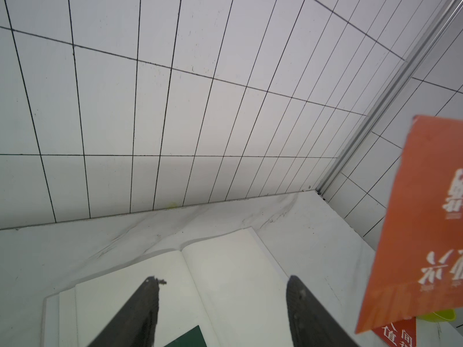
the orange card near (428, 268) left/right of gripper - Right
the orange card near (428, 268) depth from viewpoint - 0.096 m
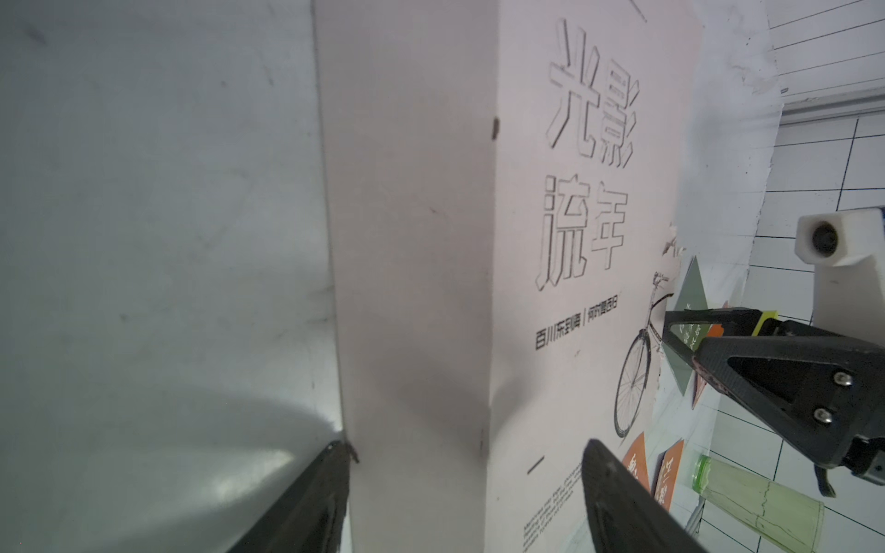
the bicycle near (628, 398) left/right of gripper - Right
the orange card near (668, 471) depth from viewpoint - 0.389 m
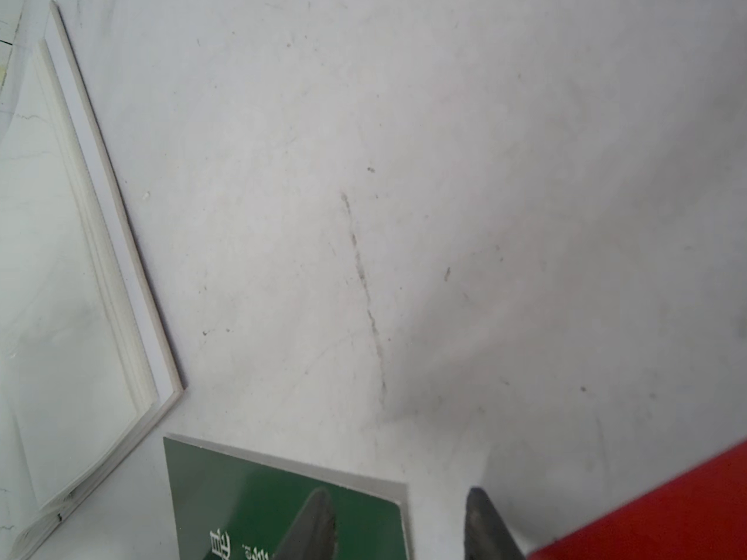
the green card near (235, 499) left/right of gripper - Left
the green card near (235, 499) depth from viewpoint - 0.164 m
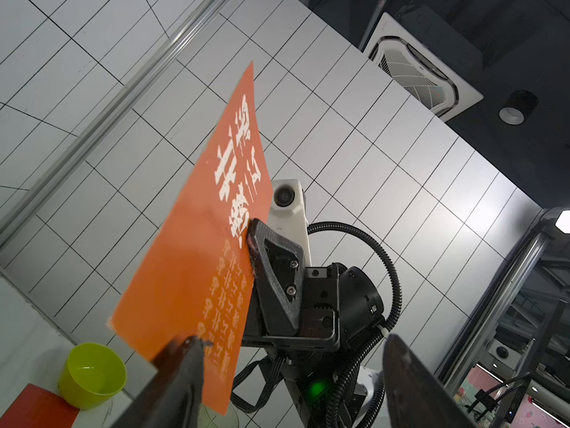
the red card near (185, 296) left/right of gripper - Left
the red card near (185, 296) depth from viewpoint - 0.098 m
